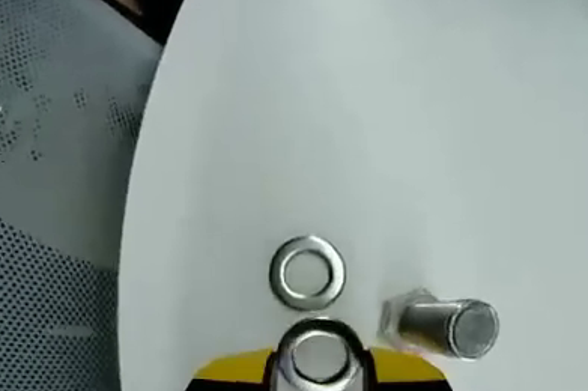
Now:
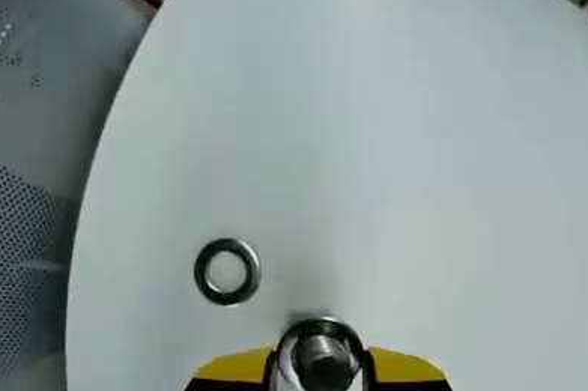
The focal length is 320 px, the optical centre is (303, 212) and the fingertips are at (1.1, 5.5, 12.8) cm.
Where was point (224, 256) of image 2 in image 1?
[291, 260]
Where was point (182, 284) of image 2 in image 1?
[230, 294]
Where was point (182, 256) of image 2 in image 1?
[224, 266]
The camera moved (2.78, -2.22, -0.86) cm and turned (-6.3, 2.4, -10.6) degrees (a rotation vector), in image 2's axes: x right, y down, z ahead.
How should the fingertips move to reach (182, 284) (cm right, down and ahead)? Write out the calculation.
Same point in image 1: (230, 294)
Lens distortion: too large to triangulate
Depth ≈ 16.4 cm
Right of the camera ≈ -6.7 cm
Down from the camera ≈ 4.0 cm
Offset = (right, down, depth) - fingertips = (-6.7, 4.0, 16.4) - (1.1, 5.5, 12.8) = (-7.8, -1.5, 3.6) cm
Between the fingers? no
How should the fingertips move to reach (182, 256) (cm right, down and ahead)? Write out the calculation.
Same point in image 1: (224, 266)
Lens distortion: too large to triangulate
Depth ≈ 16.7 cm
Right of the camera ≈ -6.7 cm
Down from the camera ≈ 2.5 cm
Offset = (right, down, depth) - fingertips = (-6.7, 2.5, 16.7) - (1.1, 5.5, 12.8) = (-7.8, -3.0, 3.9) cm
Between the fingers? no
